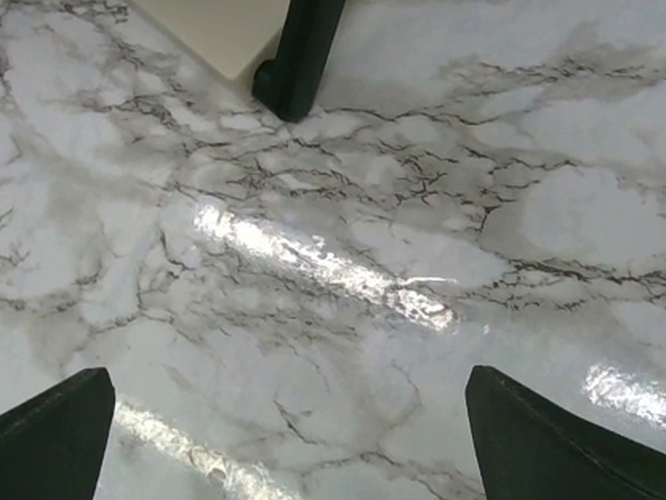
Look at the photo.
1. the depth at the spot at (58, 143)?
roughly 37.5 centimeters
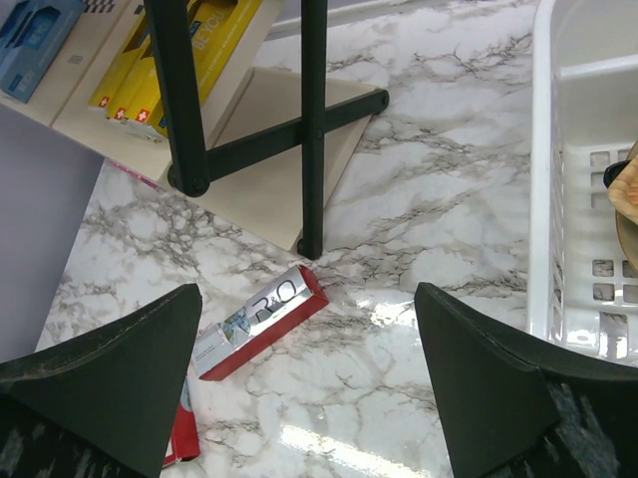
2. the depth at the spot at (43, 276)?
roughly 76.4 centimeters
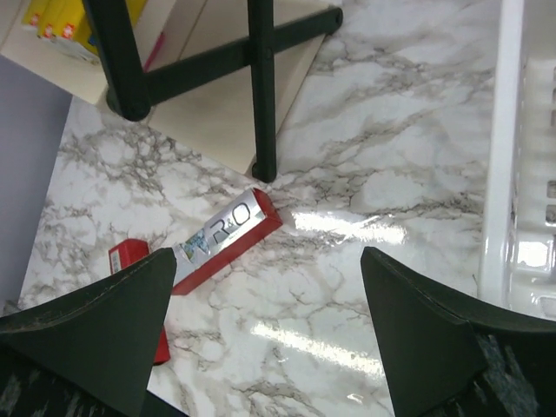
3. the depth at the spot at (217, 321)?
roughly 45.6 centimeters
